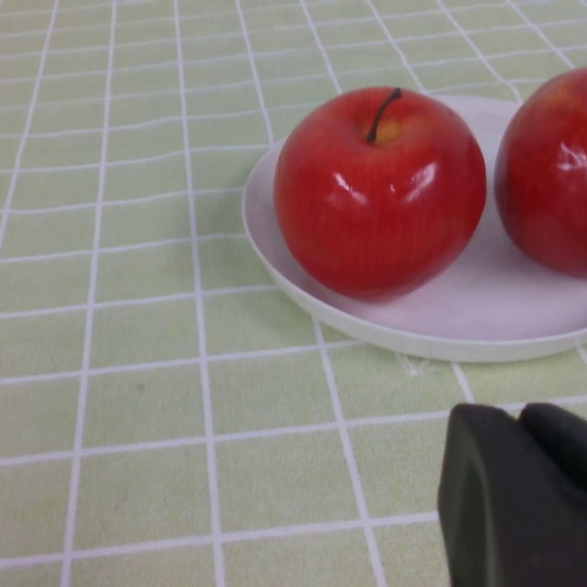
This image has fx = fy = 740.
At what distance from the camera does the white plate appear? Tell me briefly.
=> Roughly 29.7 cm from the viewpoint.
Measure the width of the apple from the image. Tell me briefly.
=> 8.1 cm or so.
Find the real distance, not the image one, between the white plate at (470, 325) and the apple at (379, 191). Tell me briefly.
=> That's roughly 7.4 cm.
Report the depth value at the apple. Tell me briefly.
=> It's roughly 26.2 cm from the lens.
